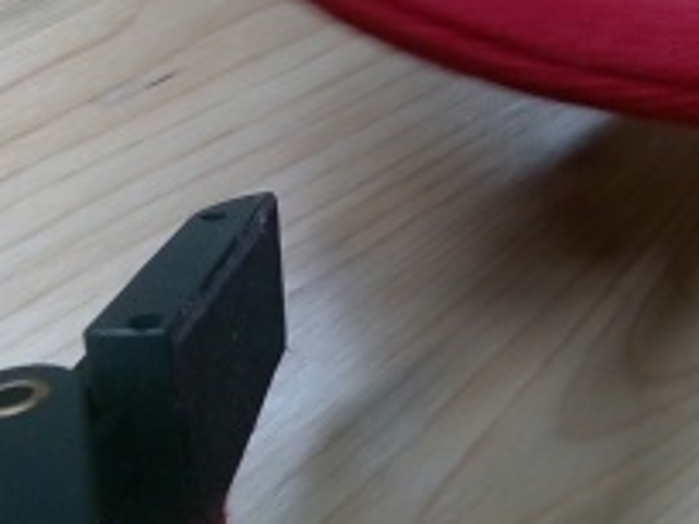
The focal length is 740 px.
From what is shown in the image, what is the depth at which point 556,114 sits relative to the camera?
14.6 centimetres

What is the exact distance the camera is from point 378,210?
0.458ft

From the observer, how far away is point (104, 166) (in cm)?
15.2

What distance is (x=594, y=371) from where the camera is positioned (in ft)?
0.39

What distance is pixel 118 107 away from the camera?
0.524 feet

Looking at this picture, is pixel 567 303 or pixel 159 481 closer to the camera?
pixel 159 481

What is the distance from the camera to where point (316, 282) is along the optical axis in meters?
0.13

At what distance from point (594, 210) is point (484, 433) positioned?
0.154 ft

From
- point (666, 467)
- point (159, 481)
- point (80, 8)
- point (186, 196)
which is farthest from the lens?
point (80, 8)

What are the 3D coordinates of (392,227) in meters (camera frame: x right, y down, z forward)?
(0.008, -0.006, 0.138)

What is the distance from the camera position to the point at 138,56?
0.545ft

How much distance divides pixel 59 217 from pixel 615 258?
10.5 cm

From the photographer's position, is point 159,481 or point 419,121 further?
point 419,121

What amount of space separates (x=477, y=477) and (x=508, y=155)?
6.2 cm

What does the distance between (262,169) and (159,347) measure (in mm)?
85

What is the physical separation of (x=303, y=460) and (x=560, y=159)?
0.07 m

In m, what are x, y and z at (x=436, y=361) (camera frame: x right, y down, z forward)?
(0.015, 0.017, 0.124)

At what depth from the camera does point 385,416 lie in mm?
121

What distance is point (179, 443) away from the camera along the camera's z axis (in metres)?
0.07

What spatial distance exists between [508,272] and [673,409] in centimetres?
3.6

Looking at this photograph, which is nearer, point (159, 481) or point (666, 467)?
point (159, 481)

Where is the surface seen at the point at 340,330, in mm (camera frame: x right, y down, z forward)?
(-1, 12, 129)

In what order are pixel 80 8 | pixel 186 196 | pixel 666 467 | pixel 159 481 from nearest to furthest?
pixel 159 481 → pixel 666 467 → pixel 186 196 → pixel 80 8
